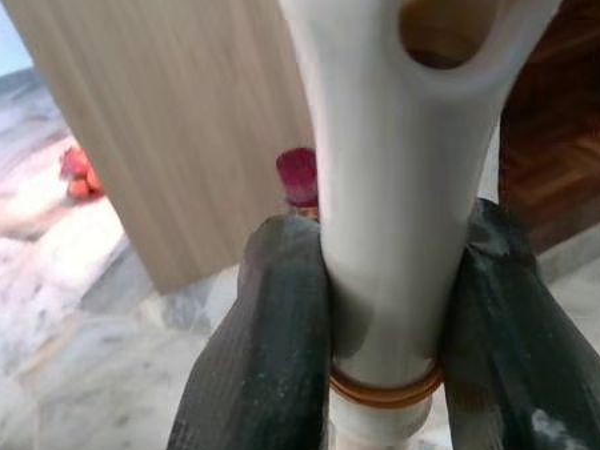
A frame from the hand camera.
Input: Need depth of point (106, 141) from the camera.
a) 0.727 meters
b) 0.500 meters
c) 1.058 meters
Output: c
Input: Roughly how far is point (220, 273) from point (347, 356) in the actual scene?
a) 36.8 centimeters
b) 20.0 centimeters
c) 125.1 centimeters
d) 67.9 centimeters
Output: c
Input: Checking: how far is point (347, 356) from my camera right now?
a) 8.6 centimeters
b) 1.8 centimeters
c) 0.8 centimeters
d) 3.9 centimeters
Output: a
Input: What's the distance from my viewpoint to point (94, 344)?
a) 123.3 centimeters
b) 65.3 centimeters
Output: a
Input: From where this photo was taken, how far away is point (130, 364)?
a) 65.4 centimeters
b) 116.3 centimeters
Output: b
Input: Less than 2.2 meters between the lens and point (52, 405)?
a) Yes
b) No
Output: a
